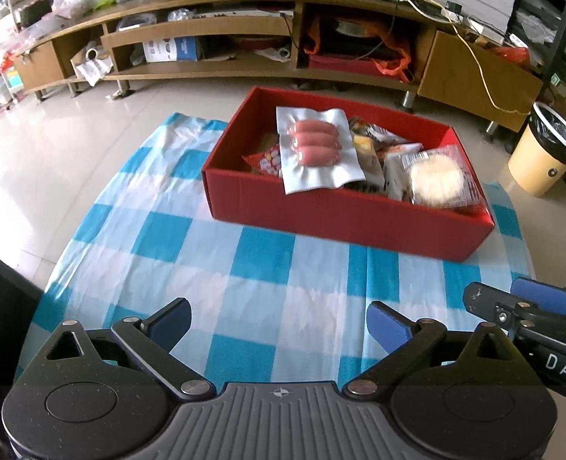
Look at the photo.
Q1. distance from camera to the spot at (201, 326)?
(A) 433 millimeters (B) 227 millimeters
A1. (B) 227 millimeters

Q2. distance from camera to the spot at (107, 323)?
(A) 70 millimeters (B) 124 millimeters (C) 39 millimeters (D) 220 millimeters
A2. (D) 220 millimeters

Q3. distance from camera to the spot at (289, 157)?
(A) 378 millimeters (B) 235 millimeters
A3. (B) 235 millimeters

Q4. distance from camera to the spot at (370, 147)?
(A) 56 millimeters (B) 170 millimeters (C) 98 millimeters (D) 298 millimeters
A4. (D) 298 millimeters

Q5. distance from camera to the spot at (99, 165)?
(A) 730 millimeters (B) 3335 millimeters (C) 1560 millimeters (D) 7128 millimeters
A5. (A) 730 millimeters

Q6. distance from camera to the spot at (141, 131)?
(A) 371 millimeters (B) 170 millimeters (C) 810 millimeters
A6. (C) 810 millimeters

